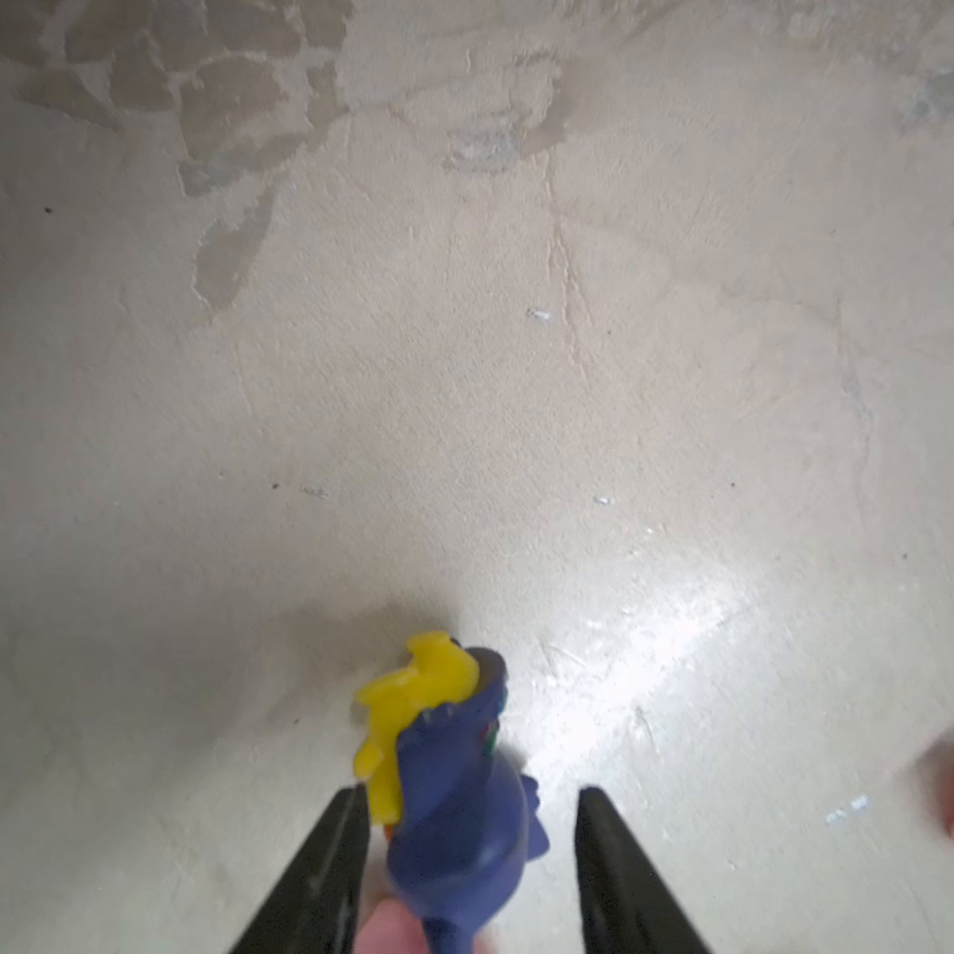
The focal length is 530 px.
### In gripper terms, how much left/right and up/down until the tool tip points at the hooded figurine at <449, 825>? Roughly is fine.
left: 4 mm / down: 21 mm

### Distance of the hooded figurine at <449, 825> from the lens? Roughly is fine.
106 mm

